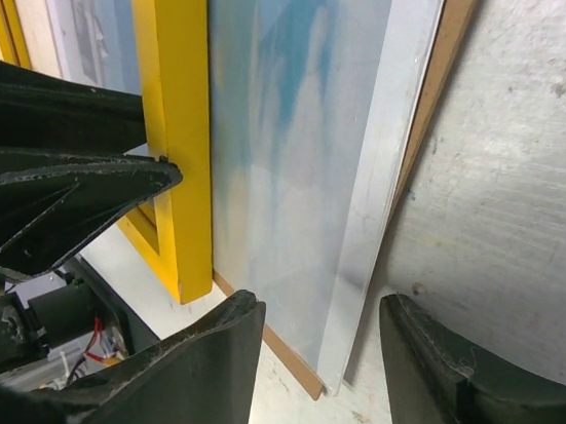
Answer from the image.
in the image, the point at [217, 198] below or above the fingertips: above
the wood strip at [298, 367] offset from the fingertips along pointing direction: 0.4 inches
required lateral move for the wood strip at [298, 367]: left
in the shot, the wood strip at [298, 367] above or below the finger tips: below
